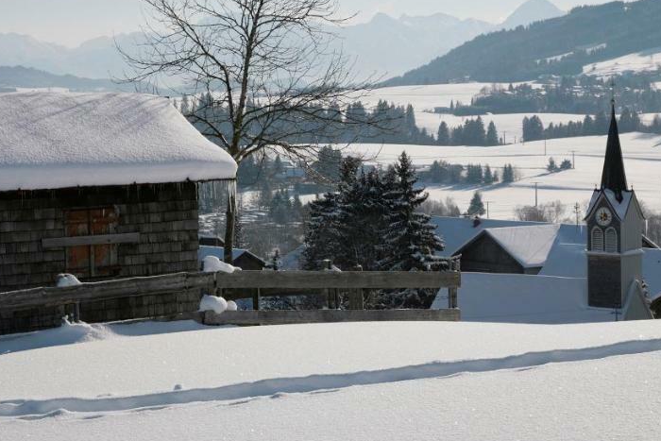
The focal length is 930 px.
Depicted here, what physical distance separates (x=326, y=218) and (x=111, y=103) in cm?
3723

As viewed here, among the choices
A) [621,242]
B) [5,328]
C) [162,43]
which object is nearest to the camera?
[5,328]

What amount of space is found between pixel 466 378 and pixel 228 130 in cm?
1597

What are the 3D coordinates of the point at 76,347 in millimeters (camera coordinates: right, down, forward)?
(-3310, 1648, 12100)

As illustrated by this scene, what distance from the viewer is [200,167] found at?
15.8m

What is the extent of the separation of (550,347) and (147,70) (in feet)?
47.6

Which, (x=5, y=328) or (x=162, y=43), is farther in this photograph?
(x=162, y=43)

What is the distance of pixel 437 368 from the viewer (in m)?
10.1

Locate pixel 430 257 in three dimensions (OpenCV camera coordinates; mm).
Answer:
(5295, 1938, 50901)

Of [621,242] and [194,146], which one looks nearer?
[194,146]

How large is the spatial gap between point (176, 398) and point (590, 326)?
21.4ft

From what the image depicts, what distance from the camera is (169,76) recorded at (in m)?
23.1

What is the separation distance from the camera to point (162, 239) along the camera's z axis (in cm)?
1629

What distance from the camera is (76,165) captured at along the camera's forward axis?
14.3 meters

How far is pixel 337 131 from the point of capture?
2401cm

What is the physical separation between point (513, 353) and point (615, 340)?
1400 mm

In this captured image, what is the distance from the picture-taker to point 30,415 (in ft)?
29.2

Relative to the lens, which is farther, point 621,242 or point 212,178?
point 621,242

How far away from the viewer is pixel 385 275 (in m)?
15.3

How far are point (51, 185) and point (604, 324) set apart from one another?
842 centimetres

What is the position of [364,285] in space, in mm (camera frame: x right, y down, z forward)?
(533, 1048, 15364)

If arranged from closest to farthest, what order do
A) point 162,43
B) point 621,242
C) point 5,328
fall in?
point 5,328
point 162,43
point 621,242

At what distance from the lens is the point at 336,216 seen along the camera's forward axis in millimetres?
51035
